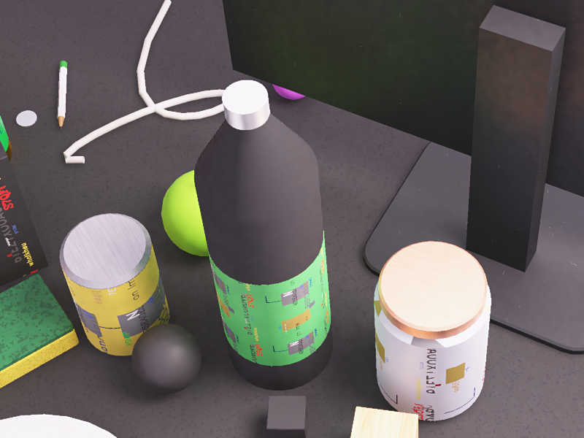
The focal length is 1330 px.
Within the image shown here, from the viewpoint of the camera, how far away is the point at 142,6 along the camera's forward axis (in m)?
1.381

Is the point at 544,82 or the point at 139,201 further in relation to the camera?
the point at 139,201

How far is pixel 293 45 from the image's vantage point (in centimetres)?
110.9

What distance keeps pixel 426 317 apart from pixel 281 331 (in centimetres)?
12.1

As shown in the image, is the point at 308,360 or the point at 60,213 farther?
the point at 60,213

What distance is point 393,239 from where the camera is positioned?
46.02 inches

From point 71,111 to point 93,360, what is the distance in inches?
11.32

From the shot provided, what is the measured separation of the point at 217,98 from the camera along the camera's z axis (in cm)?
129.7

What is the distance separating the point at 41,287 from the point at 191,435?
0.616 ft

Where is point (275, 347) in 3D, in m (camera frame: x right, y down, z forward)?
(-0.013, 0.100, 1.042)

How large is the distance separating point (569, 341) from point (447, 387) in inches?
5.26

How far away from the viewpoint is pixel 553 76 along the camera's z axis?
3.139 feet

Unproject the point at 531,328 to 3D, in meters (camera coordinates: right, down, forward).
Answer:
(0.199, 0.091, 1.104)

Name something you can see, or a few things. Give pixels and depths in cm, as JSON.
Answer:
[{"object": "can", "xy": [114, 281], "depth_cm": 104.1}, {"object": "cube", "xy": [287, 417], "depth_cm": 104.8}]

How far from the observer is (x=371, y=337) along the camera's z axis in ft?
3.680

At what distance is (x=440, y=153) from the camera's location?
4.013 feet

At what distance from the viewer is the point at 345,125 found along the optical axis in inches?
49.81

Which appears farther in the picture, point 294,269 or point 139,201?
point 139,201
